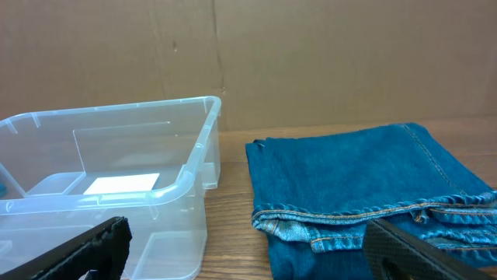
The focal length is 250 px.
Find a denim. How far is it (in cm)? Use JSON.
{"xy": [335, 181], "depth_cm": 33.6}
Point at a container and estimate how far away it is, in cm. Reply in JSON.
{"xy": [73, 148], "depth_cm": 48.8}
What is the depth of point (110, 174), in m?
0.489
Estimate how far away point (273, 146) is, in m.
0.416
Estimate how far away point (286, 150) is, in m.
0.412
